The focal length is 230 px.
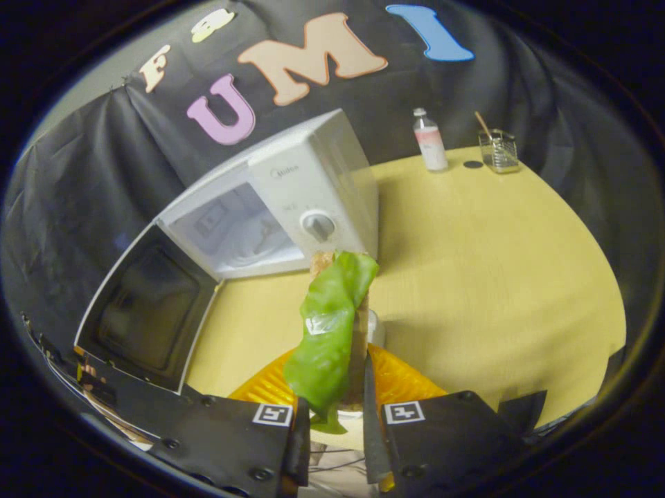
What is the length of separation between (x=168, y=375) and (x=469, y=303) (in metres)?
0.518

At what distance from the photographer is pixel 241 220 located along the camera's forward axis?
55.5cm

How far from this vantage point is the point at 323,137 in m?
0.240

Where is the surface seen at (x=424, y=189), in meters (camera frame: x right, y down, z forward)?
(0.206, -0.153, 0.457)

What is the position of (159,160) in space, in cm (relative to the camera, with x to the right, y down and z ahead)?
(-83.1, -49.4, 74.7)

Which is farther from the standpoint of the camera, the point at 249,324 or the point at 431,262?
the point at 249,324

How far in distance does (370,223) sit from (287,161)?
0.182 meters

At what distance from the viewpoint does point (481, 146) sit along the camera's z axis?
1.327 ft

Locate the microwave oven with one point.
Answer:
(276,207)

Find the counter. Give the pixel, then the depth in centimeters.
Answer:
(498, 277), 23.3 centimeters

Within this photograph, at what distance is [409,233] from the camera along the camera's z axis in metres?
0.372

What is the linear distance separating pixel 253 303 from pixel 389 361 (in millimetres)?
335

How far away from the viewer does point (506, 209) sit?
1.015ft

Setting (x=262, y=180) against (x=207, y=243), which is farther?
(x=207, y=243)

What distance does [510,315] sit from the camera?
7.41 inches

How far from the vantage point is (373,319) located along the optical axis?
0.221 m

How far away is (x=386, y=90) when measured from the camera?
17.56 inches

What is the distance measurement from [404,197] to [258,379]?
472 millimetres

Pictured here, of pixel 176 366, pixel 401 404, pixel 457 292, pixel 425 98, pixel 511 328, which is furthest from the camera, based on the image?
pixel 425 98

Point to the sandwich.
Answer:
(332,326)
